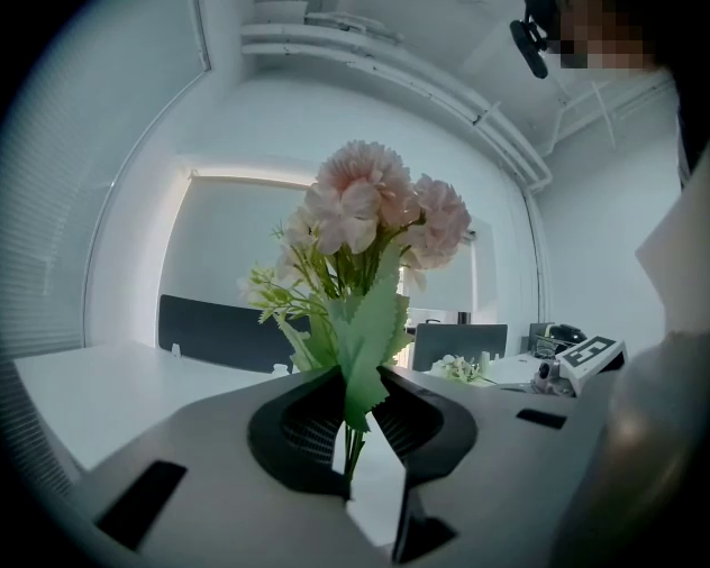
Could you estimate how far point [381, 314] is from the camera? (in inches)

approx. 3.6 inches

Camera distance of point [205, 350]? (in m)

approx. 0.507 metres

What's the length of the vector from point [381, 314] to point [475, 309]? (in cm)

approx. 142.7 centimetres

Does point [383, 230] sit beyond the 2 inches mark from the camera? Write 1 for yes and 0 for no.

1

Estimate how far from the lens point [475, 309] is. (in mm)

approx. 1156 millimetres

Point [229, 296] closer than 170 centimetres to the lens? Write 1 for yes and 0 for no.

1

